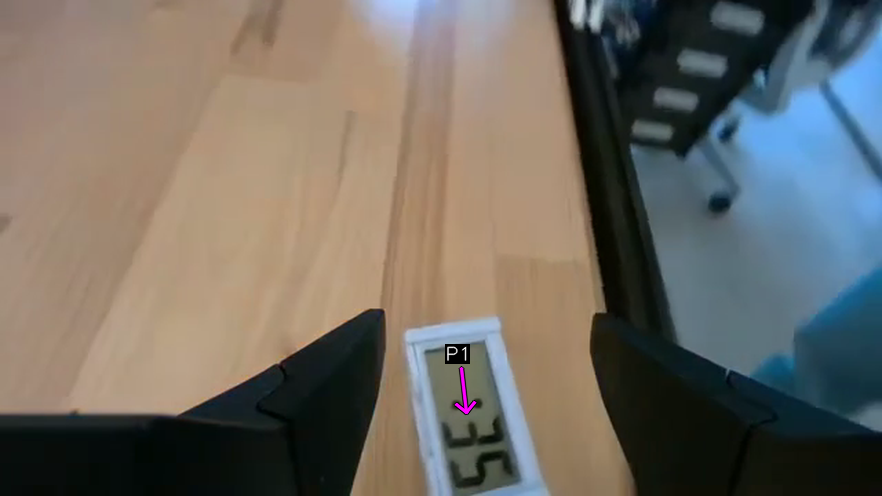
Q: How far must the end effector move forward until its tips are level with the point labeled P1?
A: 2.1cm.
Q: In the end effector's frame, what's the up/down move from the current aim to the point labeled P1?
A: 4.3cm down.
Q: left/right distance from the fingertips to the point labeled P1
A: 0.3cm left.
